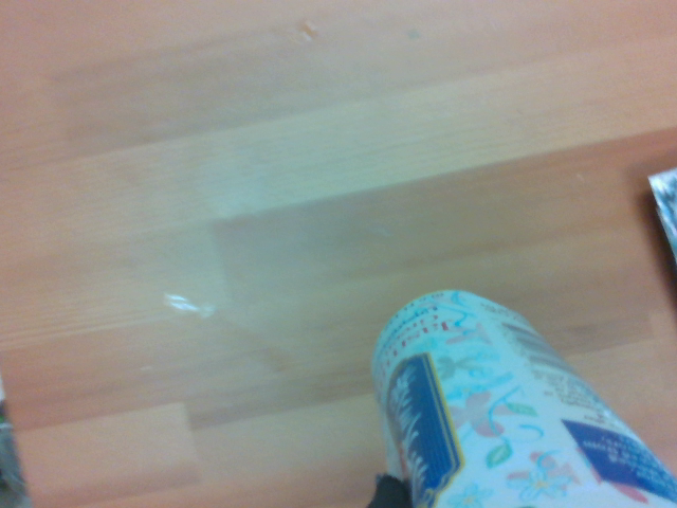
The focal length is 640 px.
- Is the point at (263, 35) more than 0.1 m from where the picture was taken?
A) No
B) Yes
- B)
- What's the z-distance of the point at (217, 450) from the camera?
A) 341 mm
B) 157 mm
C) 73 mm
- A)
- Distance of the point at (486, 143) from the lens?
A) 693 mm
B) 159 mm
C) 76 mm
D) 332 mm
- D)
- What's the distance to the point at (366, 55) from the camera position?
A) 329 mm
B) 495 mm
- A)
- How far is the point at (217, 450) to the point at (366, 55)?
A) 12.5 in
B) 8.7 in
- B)
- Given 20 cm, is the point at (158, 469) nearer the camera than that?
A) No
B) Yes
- A)
